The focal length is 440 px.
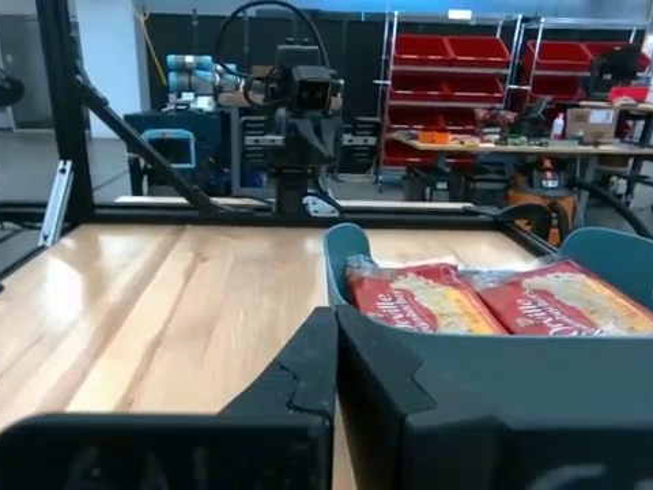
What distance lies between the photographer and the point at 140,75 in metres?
4.560

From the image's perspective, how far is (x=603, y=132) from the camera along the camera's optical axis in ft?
11.192

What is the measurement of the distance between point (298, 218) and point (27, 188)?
141.11 inches

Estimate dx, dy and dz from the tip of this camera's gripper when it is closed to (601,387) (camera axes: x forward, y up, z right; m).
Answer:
(0.126, -0.053, 0.139)

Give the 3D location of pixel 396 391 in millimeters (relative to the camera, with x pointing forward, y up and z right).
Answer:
(65, -21, 10)

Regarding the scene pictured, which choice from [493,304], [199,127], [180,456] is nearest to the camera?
[180,456]

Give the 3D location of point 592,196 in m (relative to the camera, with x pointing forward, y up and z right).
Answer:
(3.559, 0.370, 2.024)

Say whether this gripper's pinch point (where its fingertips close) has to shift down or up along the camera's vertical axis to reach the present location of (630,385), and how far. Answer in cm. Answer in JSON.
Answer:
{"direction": "down", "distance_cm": 5.2}

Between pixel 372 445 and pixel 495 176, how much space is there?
3244 mm

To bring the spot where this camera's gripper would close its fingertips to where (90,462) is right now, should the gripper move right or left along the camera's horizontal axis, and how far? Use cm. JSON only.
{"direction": "left", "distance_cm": 2.0}

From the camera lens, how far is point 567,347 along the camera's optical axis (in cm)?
23.0

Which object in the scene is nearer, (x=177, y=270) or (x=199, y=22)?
(x=177, y=270)

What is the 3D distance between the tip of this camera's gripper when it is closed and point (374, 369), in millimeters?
38

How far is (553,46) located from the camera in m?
4.335

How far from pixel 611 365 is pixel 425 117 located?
4497 mm

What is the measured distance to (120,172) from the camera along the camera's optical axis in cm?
412.3

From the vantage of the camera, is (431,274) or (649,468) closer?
(649,468)

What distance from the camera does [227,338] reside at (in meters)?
0.423

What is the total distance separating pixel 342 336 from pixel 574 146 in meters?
3.658

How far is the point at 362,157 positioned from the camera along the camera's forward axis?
0.597 m

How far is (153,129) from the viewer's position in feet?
8.658

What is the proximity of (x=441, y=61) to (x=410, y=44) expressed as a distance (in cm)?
34.3

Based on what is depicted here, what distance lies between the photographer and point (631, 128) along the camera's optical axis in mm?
3593

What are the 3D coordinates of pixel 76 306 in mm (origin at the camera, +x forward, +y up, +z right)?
(458, -68, -274)

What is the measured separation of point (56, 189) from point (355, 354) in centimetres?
72.7

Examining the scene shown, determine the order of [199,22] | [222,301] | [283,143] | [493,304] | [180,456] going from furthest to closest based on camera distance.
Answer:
[199,22]
[283,143]
[222,301]
[493,304]
[180,456]

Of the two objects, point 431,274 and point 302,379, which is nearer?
point 302,379
